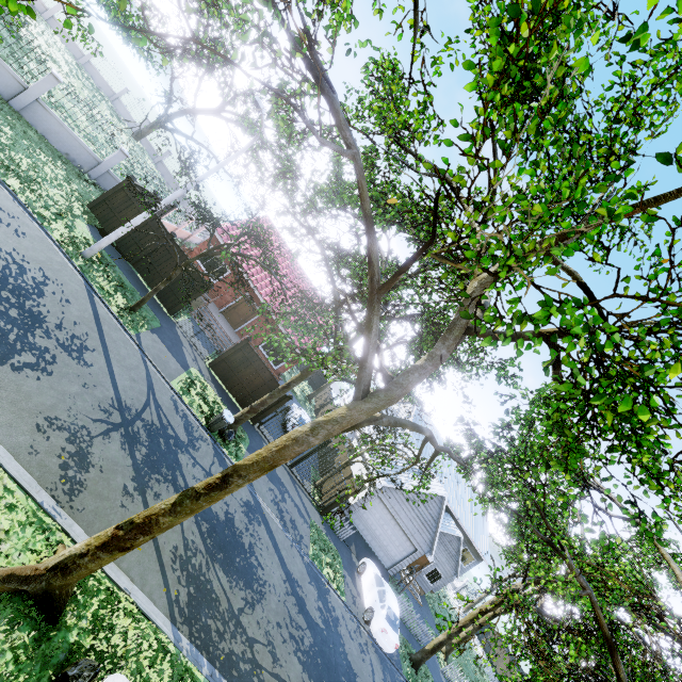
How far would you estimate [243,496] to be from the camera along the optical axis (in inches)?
532

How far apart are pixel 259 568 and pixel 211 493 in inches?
309

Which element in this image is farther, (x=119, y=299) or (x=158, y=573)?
(x=119, y=299)

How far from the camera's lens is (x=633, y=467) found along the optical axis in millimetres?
5930

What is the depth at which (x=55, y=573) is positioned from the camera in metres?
5.55

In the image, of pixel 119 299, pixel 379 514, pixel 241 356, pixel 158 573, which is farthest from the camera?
pixel 379 514

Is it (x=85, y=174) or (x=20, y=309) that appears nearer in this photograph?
(x=20, y=309)

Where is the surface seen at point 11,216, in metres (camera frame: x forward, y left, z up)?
(10.92, 10.56, 3.98)

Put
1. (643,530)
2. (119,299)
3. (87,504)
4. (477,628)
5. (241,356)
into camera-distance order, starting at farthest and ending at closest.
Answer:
(477,628) > (241,356) > (119,299) > (87,504) > (643,530)

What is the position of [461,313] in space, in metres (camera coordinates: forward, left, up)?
(3.73, -1.32, 0.30)

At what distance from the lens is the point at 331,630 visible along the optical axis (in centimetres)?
1346

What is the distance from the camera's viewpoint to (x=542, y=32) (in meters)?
5.06

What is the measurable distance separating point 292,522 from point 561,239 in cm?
1548

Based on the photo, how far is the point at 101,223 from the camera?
1608 centimetres

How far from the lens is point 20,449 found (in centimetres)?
691

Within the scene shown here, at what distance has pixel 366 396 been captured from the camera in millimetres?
6262

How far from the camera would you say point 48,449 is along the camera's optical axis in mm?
7422

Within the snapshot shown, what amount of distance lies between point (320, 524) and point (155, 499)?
11621 millimetres

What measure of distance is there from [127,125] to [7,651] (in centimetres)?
4506

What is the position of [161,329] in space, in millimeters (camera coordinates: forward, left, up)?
(15445, 8133, 507)

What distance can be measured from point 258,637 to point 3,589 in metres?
7.03

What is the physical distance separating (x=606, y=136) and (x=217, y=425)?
14594mm

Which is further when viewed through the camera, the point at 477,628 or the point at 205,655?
the point at 477,628
